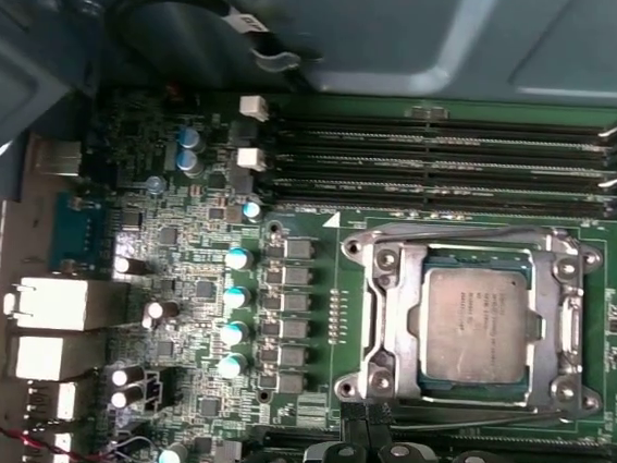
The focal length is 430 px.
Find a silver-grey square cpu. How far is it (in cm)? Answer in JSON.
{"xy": [476, 325], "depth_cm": 16.2}
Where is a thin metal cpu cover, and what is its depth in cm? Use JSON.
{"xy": [383, 316], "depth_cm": 16.5}
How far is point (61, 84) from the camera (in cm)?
12.7
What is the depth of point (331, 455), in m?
0.108
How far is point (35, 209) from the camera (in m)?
0.152
